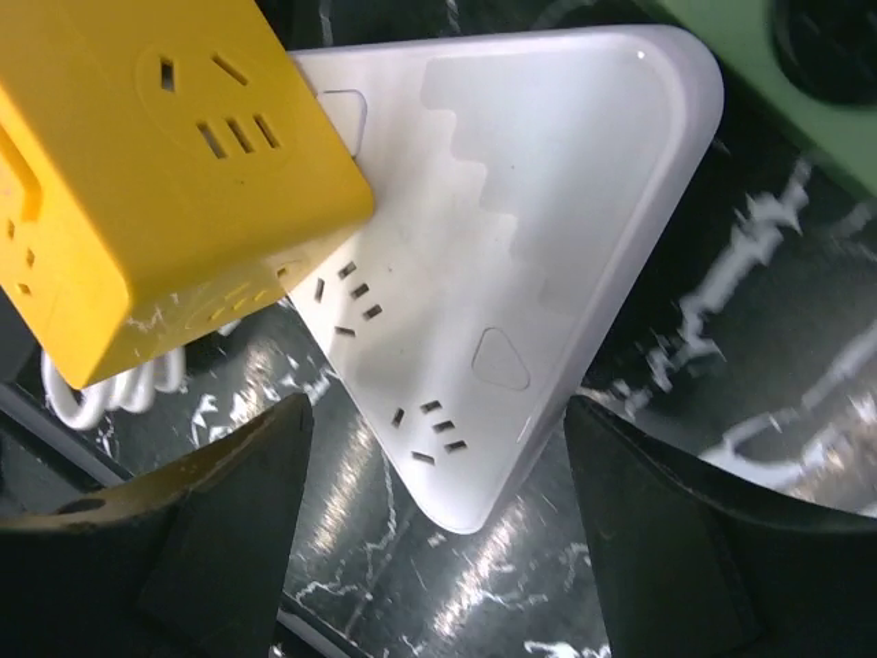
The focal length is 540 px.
Horizontal direction the yellow plug must be moved in the image to align with the gripper: right.
Left/right direction to push the yellow plug to the white power strip: right.
